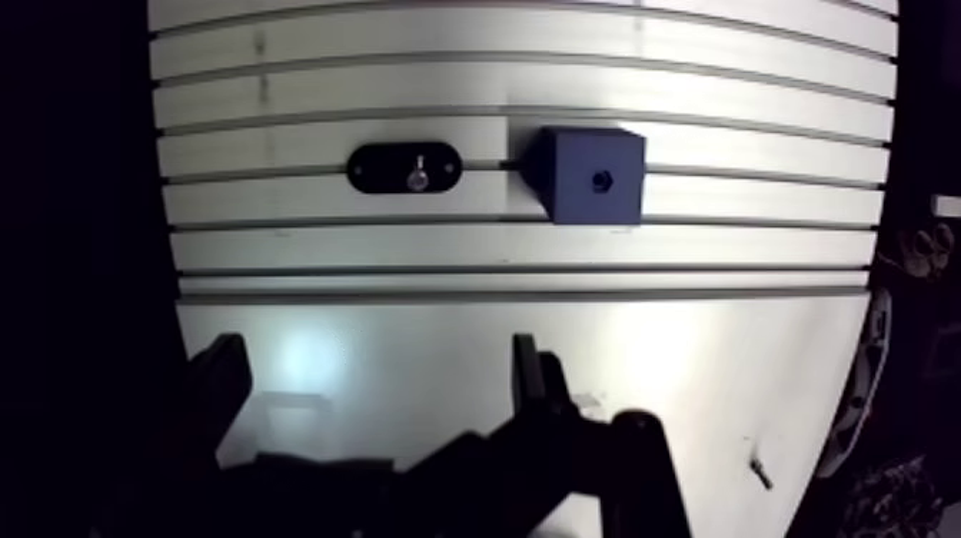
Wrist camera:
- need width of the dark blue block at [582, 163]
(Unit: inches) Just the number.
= 3
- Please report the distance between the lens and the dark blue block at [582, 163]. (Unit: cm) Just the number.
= 42
